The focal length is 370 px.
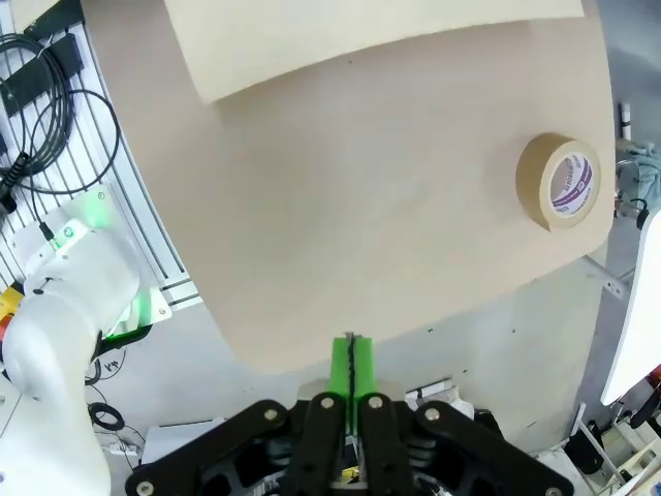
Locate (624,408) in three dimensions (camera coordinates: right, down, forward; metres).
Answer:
(3.096, 1.601, 2.734)

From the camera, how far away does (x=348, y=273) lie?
1.383 feet

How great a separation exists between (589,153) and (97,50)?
550mm

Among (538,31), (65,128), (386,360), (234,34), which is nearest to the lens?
(234,34)

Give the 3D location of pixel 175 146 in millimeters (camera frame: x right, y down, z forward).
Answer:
(-152, -108, 329)

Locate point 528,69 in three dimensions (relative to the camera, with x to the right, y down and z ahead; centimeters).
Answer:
(23.0, -21.7, 34.6)

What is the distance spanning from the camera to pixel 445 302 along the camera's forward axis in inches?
18.32

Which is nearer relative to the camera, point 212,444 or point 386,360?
point 212,444

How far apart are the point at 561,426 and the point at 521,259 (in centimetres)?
316.0

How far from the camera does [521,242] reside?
44.6 centimetres

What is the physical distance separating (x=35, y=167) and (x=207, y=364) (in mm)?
1440

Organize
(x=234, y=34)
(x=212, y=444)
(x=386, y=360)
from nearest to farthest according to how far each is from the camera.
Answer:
(x=212, y=444), (x=234, y=34), (x=386, y=360)

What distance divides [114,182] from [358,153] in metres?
0.358

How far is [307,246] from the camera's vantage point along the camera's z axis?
39.9 centimetres

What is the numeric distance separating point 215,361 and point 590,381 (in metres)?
2.822

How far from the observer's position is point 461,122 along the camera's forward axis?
36.5 centimetres

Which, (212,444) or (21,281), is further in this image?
(21,281)

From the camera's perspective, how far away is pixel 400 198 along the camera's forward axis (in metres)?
0.393

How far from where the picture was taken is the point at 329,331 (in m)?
0.454

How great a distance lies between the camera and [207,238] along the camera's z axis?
0.375m

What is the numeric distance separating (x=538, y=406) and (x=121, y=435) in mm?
2888

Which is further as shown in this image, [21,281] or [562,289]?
[562,289]

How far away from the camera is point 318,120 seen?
343 millimetres
